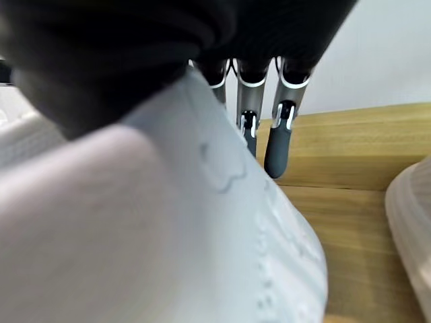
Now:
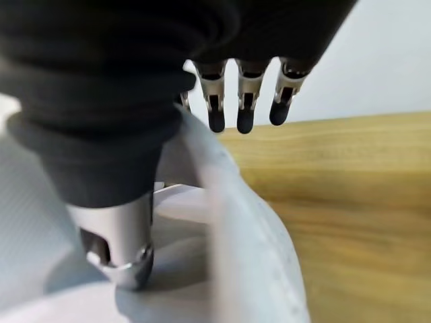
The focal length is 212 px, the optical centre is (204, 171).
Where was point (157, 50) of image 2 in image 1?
on the gripper
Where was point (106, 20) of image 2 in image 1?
on the gripper
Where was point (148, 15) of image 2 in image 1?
on the gripper
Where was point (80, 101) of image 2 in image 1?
on the gripper
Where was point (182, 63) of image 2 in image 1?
on the gripper
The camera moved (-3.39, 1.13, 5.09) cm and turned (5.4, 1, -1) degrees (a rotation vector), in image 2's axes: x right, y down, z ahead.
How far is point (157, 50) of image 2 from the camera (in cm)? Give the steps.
In image 1: it moves with the camera, so can't triangulate
Depth by eye ≈ 4.9 cm
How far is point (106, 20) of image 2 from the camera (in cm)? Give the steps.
In image 1: it moves with the camera, so can't triangulate
Depth by eye ≈ 3.9 cm
